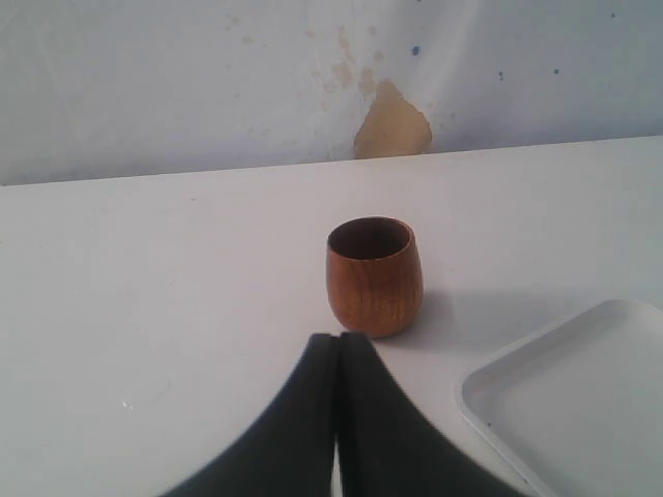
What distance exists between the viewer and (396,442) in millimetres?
73

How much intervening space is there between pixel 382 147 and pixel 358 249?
0.347 meters

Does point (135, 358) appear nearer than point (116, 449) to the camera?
No

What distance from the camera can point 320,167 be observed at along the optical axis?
717 mm

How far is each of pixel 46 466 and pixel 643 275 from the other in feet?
1.526

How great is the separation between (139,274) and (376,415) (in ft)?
1.609

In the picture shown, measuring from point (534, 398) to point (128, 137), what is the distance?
0.652 metres

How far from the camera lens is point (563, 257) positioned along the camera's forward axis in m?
0.461

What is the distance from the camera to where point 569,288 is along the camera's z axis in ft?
1.383

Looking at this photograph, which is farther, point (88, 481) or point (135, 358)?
point (135, 358)

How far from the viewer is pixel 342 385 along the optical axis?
9.6 centimetres

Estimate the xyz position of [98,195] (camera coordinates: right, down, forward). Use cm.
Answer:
(-32.6, -4.3, 72.6)

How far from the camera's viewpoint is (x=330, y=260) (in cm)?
37.7

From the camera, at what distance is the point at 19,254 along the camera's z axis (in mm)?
597

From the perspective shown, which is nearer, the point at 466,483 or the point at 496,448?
the point at 466,483

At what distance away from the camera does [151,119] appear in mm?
739

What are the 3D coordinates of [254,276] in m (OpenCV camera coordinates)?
(-0.074, 0.050, 0.497)

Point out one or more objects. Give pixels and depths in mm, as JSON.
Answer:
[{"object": "tray", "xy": [580, 400], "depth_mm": 322}, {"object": "wooden cup", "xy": [375, 274], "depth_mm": 359}]
